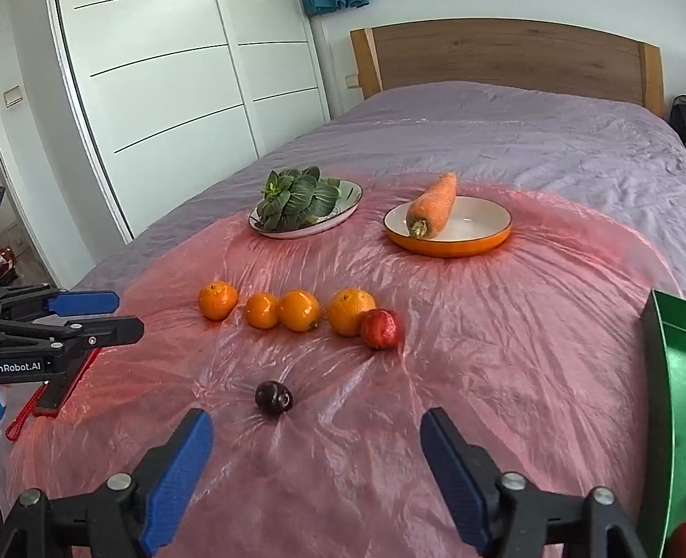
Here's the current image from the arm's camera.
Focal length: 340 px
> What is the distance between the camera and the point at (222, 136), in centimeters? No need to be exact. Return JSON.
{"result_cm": 125}
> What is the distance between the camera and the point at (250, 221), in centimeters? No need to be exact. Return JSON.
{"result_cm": 55}
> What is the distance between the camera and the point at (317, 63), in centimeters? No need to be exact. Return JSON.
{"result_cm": 171}
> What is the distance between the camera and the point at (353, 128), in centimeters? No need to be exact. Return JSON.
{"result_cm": 112}
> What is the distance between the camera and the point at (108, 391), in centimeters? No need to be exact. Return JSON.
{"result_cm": 28}
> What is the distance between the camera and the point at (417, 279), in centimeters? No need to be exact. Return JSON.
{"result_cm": 34}
